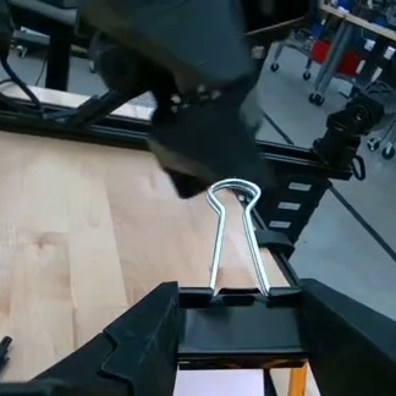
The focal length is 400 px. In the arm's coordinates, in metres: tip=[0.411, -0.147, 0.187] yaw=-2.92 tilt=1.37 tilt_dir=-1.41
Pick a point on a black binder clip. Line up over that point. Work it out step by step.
Black binder clip: pixel (240, 323)
Going straight down, the gripper lands at: (236, 292)
Error right in the picture ≈ -0.001 m
Error up in the picture ≈ -0.012 m
Picture right, in the arm's axes = (cos(yaw), sin(yaw)) = (cos(-2.92), sin(-2.92)) = (-0.976, -0.220)
Picture up, in the arm's axes = (-sin(yaw), cos(yaw)) = (0.220, -0.976)
Move = error right × picture right + error up × picture up = -0.001 × (-0.976, -0.220) + (-0.012) × (0.220, -0.976) = (-0.002, 0.012) m
Goal = tip + move = (0.411, -0.147) + (-0.002, 0.012) = (0.409, -0.135) m
Distance to move = √((-0.002)² + 0.012²) = 0.012 m
Lined up before moving (within 0.02 m)? 0.012 < 0.02, so yes
